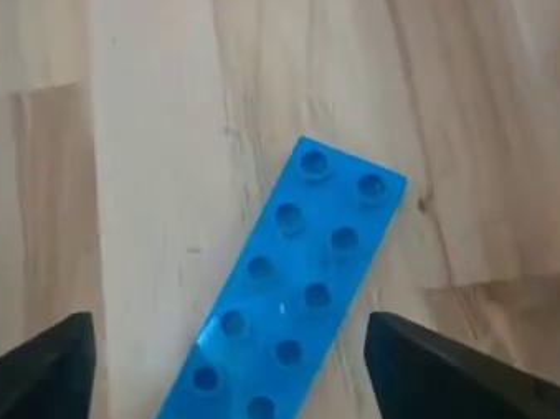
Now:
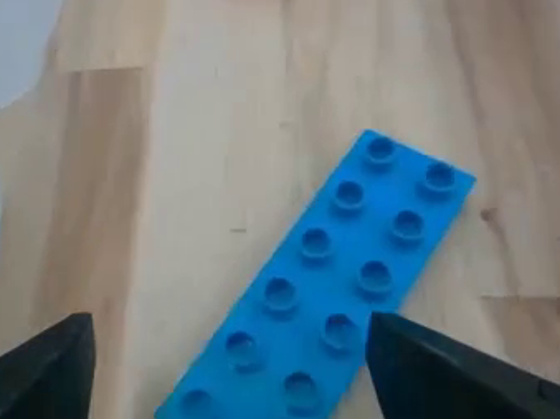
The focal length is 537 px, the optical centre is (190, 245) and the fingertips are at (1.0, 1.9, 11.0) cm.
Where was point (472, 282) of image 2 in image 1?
[411, 276]
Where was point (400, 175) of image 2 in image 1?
[337, 185]
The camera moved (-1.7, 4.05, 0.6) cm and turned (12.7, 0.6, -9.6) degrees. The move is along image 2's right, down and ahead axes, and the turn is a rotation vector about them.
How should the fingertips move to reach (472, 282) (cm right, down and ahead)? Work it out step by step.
In image 1: (411, 276)
Lens distortion: small
With the camera's turn undone = (411, 276) rotated by (-12.7, -0.6, 9.6) degrees = (396, 436)
Parallax in y = 436 − 282 = 154 px
Pixels from centre = 436 − 245 = 191 px
Depth = (focal length × move down − pixels from centre × move ahead) / parallax = (537 × 4.05 − 191 × 0.6) / 154 = (2174.85 − 114.6) / 154 = 2060.25 / 154 = 13.4 cm
Right of the camera = (x − centre x) × depth / focal length = (472 − 190) × 13.4 / 537 = 7.0 cm
Down from the camera = (y − centre y) × depth / focal length = (282 − 245) × 13.4 / 537 = 0.9 cm
From the fingertips = (right, down, depth) − fingertips = (7.0, 0.9, 13.4) − (1.0, 1.9, 11.0) = (6.0, -1.0, 2.4) cm
Is that point where the fingertips would close? no
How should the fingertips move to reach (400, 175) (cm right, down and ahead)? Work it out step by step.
In image 1: (337, 185)
Lens distortion: small
With the camera's turn undone = (337, 185) rotated by (-12.7, -0.6, 9.6) degrees = (330, 329)
Parallax in y = 329 − 175 = 154 px
Pixels from centre = 329 − 245 = 84 px
Depth = (focal length × move down − pixels from centre × move ahead) / parallax = (537 × 4.05 − 84 × 0.6) / 154 = (2174.85 − 50.4) / 154 = 2124.45 / 154 = 13.8 cm
Right of the camera = (x − centre x) × depth / focal length = (400 − 190) × 13.8 / 537 = 5.4 cm
Down from the camera = (y − centre y) × depth / focal length = (175 − 245) × 13.8 / 537 = -1.8 cm
From the fingertips = (right, down, depth) − fingertips = (5.4, -1.8, 13.8) − (1.0, 1.9, 11.0) = (4.4, -3.7, 2.8) cm
Is that point where the fingertips would close? no
